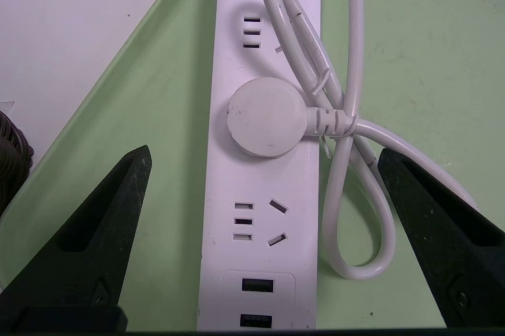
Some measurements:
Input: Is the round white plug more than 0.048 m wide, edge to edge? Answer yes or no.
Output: no
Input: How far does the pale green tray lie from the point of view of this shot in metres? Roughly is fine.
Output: 0.16
